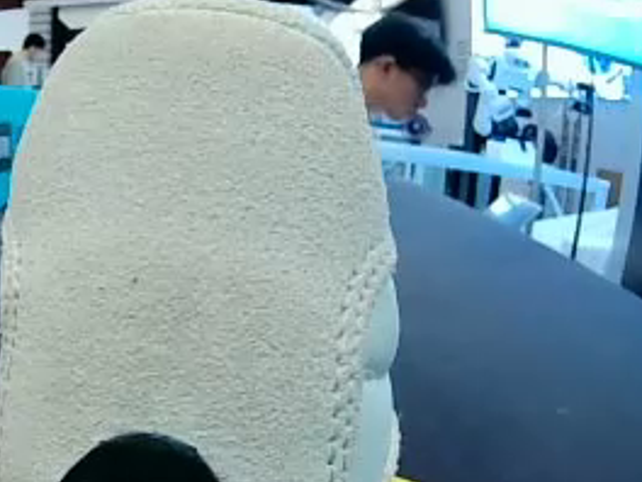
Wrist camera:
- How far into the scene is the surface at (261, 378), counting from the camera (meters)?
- ~0.060 meters
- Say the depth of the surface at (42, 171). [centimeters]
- ~6.1 centimeters
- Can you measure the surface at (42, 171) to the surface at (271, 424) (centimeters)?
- ~4.4 centimeters
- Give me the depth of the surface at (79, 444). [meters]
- ~0.056 meters
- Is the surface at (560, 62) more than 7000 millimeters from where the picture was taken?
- no
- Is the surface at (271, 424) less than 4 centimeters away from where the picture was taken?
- no
